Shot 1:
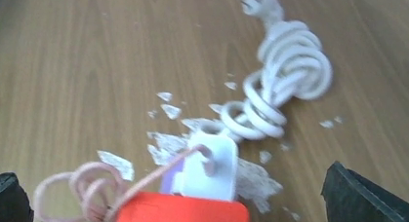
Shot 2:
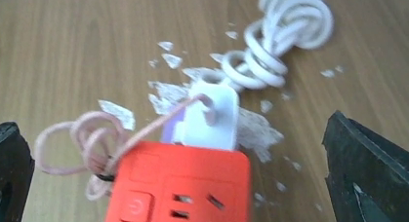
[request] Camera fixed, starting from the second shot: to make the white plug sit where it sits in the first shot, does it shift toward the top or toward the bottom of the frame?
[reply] Toward the bottom
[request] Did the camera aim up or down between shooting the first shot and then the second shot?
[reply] Down
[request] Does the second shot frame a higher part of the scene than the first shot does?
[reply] No
